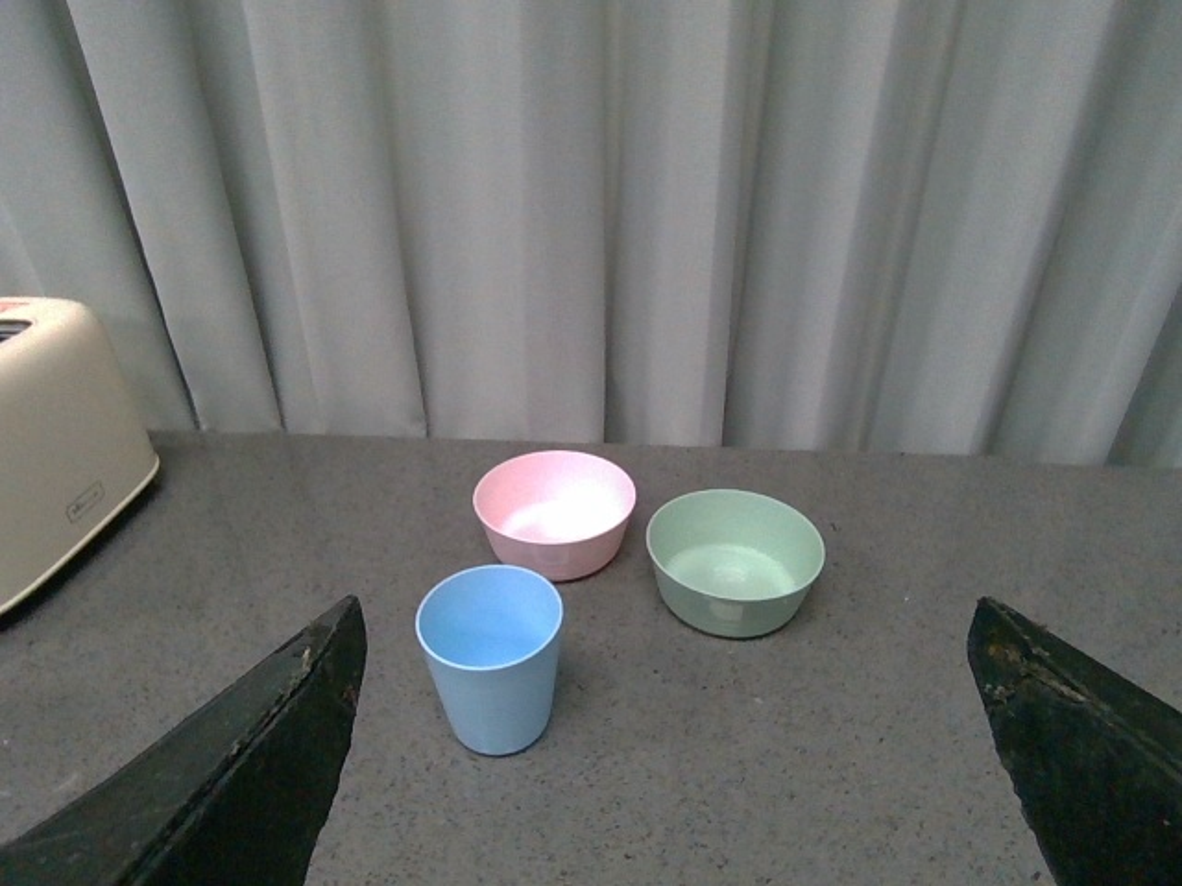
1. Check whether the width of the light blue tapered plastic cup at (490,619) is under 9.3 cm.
yes
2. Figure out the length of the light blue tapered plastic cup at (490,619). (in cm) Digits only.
10.1
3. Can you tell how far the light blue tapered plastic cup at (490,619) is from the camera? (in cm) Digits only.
42.8
